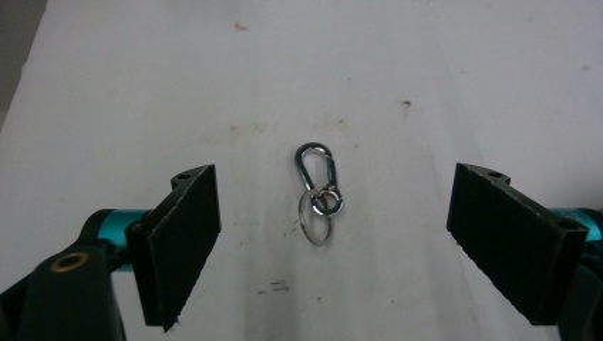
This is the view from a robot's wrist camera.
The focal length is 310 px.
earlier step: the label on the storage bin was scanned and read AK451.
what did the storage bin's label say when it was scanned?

the storage bin's label read AK451.

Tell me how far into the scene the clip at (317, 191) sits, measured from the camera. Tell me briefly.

I'd say 7.1 inches.

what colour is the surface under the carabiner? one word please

white

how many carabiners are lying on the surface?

just one

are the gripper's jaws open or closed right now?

the jaws are open, with a wide gap between them.

